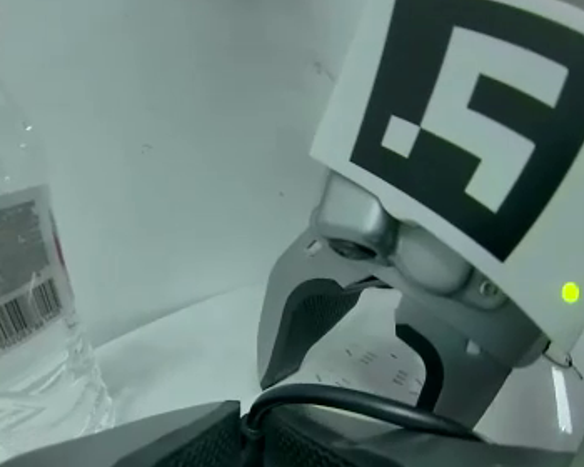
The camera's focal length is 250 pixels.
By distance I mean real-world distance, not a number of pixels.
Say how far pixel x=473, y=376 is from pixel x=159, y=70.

about 292 mm

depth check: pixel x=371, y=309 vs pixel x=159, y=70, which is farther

pixel x=371, y=309

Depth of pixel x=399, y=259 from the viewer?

about 83 mm

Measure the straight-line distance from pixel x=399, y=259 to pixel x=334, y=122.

about 48 mm

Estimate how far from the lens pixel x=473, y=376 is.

about 73 mm

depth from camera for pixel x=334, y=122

about 79 mm

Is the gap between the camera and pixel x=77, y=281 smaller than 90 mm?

no

